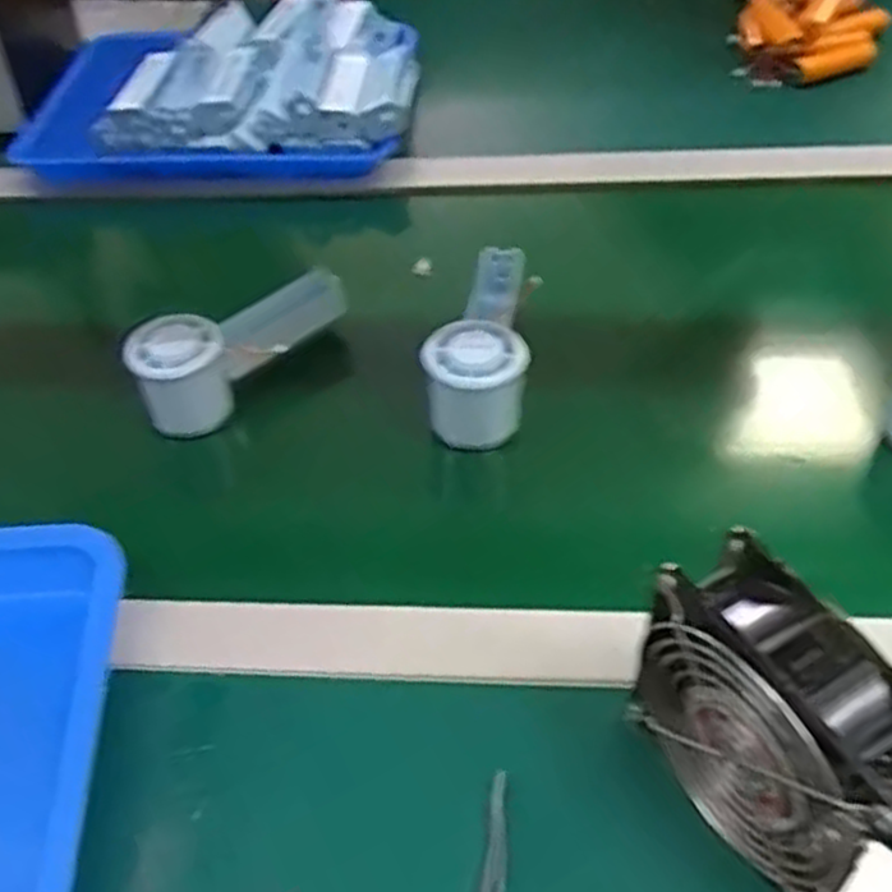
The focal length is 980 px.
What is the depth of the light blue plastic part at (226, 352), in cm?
63.1
